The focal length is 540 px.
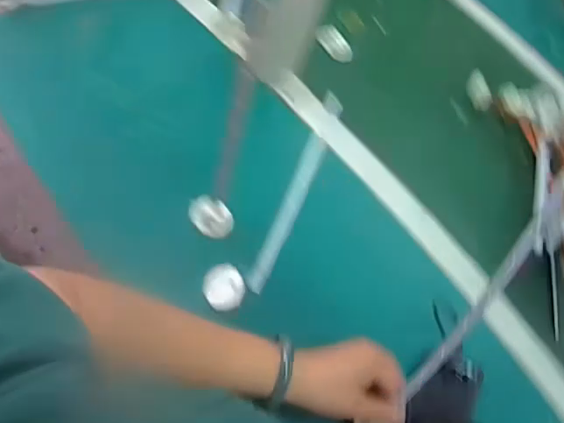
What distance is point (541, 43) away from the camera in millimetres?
877

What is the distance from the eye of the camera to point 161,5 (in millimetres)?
674

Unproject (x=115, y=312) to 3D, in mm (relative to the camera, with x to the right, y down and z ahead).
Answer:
(-112, 73, 361)

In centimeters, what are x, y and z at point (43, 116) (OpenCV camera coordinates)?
(-27.0, -10.5, 56.2)

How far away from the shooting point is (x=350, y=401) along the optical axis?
44.5 centimetres

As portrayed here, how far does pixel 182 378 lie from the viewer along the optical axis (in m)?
0.385

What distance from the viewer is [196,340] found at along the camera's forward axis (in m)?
0.385

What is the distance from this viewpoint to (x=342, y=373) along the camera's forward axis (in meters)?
0.430

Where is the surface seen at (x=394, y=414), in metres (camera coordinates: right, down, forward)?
(0.115, 0.189, 0.474)

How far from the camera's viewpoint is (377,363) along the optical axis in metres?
0.447

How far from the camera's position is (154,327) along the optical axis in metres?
0.372

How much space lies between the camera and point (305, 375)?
42.0cm
